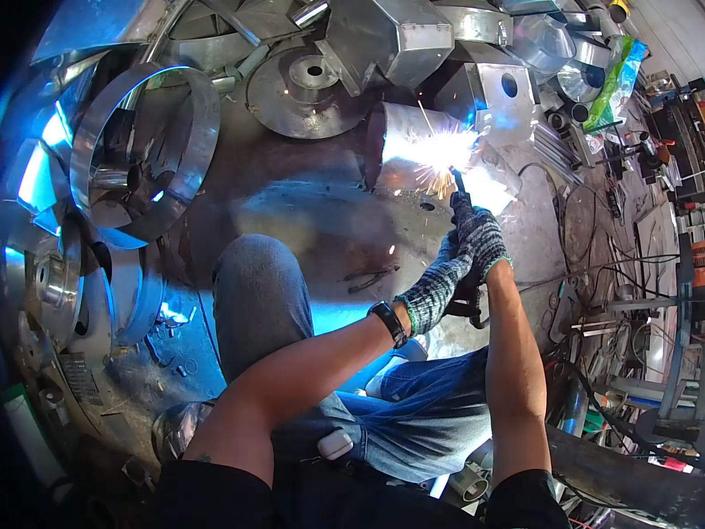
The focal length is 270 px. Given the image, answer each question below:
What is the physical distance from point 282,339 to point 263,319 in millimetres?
36

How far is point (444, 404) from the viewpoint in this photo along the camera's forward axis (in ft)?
1.395

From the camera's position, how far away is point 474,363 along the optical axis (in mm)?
443

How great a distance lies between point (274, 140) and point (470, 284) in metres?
0.710

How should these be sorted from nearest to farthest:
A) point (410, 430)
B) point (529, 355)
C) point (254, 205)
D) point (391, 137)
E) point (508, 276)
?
point (529, 355) < point (508, 276) < point (410, 430) < point (391, 137) < point (254, 205)

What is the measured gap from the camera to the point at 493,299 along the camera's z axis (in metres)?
0.368

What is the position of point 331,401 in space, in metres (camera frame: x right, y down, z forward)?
(-0.043, 0.235, 0.423)

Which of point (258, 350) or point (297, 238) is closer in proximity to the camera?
point (258, 350)

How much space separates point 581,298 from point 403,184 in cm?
125.8

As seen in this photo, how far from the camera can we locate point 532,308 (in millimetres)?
958

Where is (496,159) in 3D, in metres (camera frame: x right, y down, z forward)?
(0.328, -0.247, 0.530)

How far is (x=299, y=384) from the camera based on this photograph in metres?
0.287

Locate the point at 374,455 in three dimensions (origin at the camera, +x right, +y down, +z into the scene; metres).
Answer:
(0.027, 0.352, 0.406)

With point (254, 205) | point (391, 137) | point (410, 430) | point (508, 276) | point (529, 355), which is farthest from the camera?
point (254, 205)

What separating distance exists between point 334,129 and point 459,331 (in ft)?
2.622

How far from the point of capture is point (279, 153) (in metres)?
0.766

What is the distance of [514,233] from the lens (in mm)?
947

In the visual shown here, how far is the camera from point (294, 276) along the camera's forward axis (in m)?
0.341

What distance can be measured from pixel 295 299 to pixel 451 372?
0.344 metres

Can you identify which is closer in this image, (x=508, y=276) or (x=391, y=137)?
(x=508, y=276)

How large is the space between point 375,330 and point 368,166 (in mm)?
519

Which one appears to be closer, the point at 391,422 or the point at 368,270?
the point at 391,422

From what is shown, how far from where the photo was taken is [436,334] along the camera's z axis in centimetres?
85.0
